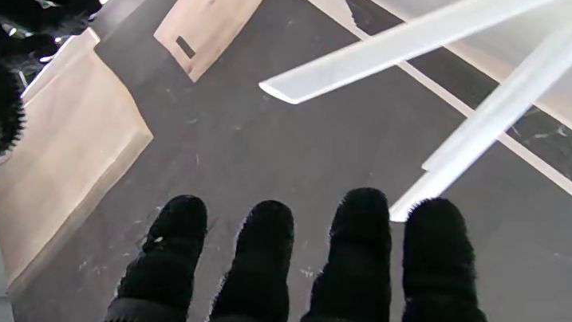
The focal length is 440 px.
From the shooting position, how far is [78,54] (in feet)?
3.868

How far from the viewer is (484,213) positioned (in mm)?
630

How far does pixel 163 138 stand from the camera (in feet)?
3.061

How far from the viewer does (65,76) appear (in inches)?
46.57

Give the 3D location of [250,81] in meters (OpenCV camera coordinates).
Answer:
(-0.071, -0.157, 0.856)

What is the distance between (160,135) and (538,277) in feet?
2.263

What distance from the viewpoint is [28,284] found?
1034 millimetres

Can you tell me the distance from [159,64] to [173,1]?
0.567 ft

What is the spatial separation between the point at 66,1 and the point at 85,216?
33.43 inches

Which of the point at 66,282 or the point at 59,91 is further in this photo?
the point at 59,91

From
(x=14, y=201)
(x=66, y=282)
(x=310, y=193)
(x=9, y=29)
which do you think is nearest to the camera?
(x=9, y=29)

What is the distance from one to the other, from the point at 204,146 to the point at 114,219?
0.287 meters

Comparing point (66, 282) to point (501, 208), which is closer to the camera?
point (501, 208)

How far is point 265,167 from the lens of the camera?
0.794 m

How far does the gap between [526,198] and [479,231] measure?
0.067 meters

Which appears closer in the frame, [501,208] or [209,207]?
[501,208]

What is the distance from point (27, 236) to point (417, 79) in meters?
1.024

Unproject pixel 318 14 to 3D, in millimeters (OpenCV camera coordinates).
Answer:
(58, -272, 819)

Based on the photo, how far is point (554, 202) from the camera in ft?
1.977

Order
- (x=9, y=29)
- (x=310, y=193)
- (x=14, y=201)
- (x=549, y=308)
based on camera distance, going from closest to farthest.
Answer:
(x=9, y=29) < (x=549, y=308) < (x=310, y=193) < (x=14, y=201)

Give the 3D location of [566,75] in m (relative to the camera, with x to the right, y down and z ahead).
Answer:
(0.277, -0.089, 0.500)

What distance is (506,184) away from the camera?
2.059 ft

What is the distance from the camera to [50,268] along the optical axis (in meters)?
1.010
